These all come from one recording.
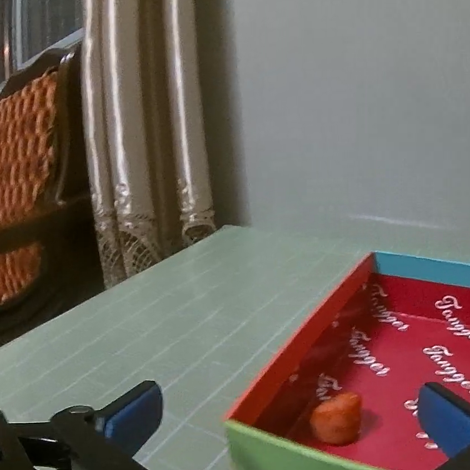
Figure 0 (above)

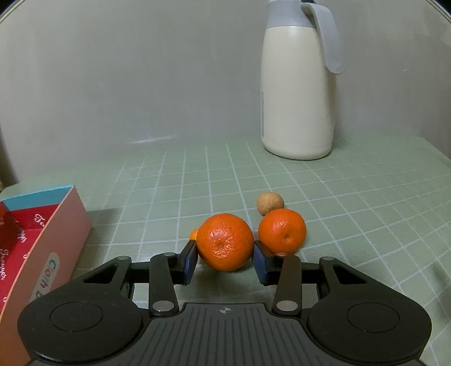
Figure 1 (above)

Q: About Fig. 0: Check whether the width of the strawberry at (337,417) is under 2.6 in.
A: Yes
